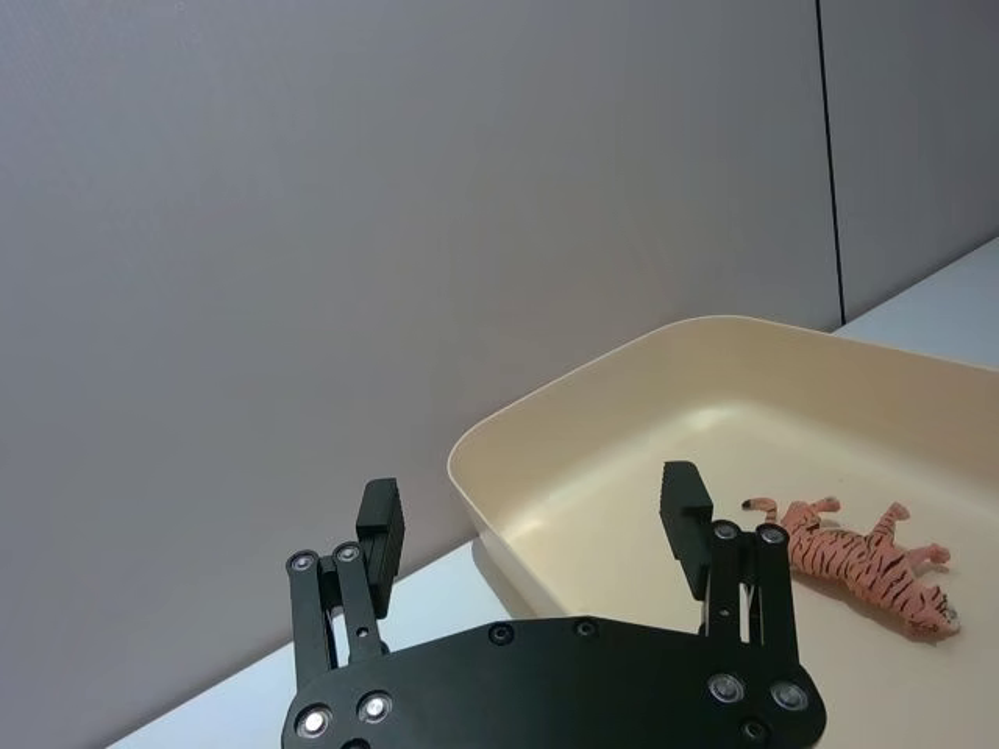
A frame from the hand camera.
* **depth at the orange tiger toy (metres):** 0.28
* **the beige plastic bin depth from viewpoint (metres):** 0.43
